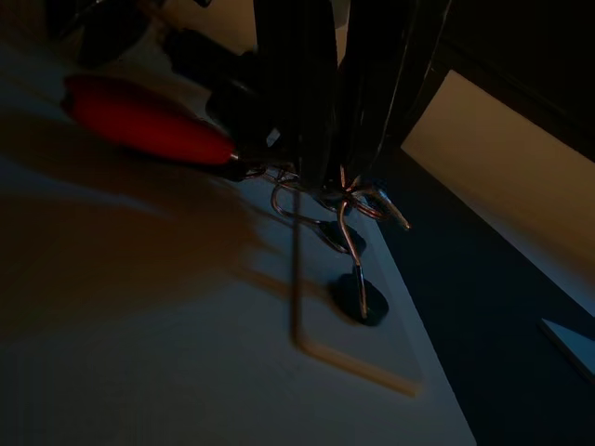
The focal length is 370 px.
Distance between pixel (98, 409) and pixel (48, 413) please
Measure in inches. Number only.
0.5

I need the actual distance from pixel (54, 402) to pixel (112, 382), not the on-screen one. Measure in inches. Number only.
0.6

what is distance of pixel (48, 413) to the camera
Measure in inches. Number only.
3.8

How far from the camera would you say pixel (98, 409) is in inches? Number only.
4.1

